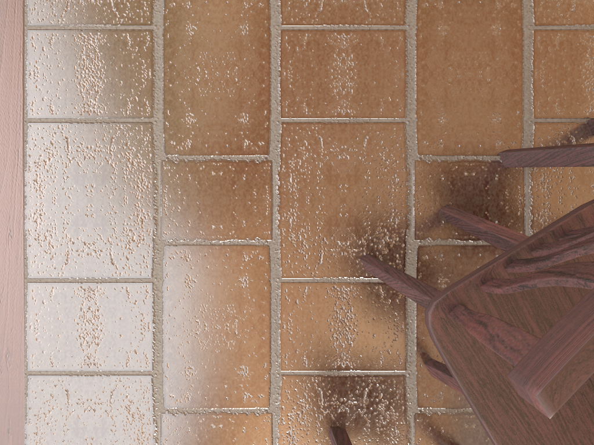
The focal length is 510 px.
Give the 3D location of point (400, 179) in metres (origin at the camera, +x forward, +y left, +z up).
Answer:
(1.67, -0.34, 0.14)

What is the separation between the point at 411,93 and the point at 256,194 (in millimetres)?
601

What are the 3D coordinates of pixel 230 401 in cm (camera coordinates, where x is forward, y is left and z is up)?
(167, 21, -58)

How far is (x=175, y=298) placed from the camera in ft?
5.46

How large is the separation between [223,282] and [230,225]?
187 mm

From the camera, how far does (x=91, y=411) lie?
5.47 feet

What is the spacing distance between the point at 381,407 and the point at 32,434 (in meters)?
1.14

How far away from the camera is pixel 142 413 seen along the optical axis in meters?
1.67

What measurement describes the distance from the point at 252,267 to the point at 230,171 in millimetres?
318

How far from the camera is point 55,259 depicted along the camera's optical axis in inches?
65.6

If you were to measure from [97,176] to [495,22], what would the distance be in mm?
1381

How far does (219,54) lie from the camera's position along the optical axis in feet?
5.46

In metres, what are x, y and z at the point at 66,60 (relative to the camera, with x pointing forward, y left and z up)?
(1.67, 0.75, 0.52)

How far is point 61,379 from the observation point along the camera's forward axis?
1.67 metres

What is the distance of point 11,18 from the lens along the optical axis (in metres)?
1.67

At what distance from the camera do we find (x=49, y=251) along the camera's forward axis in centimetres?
167

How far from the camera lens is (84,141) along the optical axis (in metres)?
1.67

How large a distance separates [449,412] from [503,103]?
3.34 feet
